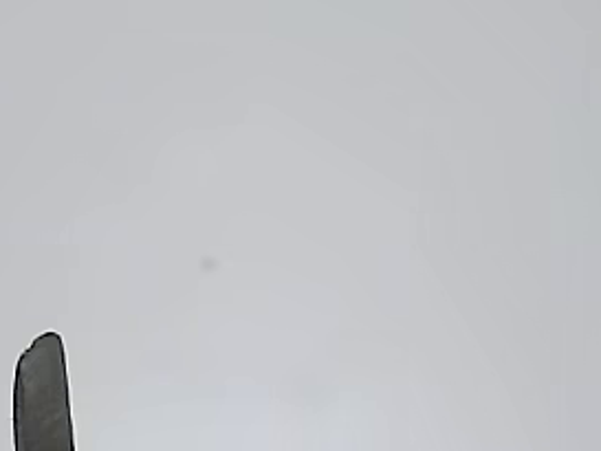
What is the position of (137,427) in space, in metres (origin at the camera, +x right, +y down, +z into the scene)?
(-0.032, 0.040, 0.299)

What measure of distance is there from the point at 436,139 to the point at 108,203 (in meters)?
0.072

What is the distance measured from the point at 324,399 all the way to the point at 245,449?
1.9 cm

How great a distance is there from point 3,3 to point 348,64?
0.081 meters

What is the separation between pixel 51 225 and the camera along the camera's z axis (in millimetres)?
318

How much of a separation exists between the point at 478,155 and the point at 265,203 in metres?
0.047

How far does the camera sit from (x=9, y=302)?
31.0 cm

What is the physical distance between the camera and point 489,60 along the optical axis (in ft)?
1.112

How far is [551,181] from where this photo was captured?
0.325 metres

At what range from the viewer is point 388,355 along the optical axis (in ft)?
1.006

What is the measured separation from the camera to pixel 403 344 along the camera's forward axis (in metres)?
0.308

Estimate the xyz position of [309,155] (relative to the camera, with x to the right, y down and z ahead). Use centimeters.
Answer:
(0.2, -1.5, 32.7)

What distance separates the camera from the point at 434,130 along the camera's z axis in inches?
13.00

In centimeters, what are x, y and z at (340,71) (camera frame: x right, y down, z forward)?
(0.9, -3.4, 33.7)

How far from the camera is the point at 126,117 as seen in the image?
330 mm

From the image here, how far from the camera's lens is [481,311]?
311mm

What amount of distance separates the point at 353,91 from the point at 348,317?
2.13 inches

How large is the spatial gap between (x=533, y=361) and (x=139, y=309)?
0.266 ft
